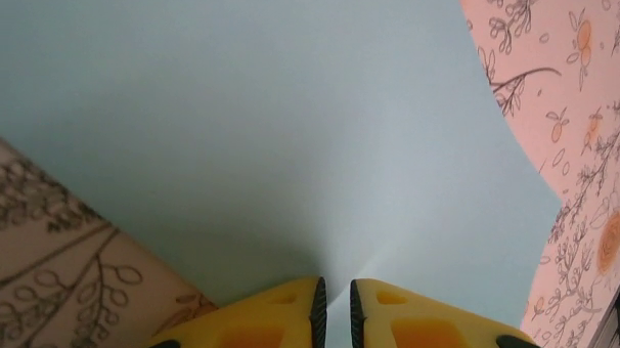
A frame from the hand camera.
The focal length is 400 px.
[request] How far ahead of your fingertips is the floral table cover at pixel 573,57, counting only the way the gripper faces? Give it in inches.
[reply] Approx. 3.7 inches
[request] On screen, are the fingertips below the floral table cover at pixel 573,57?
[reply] Yes
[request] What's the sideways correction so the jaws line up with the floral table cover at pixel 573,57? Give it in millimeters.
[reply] 98 millimeters right
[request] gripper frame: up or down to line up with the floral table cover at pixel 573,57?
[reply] Up
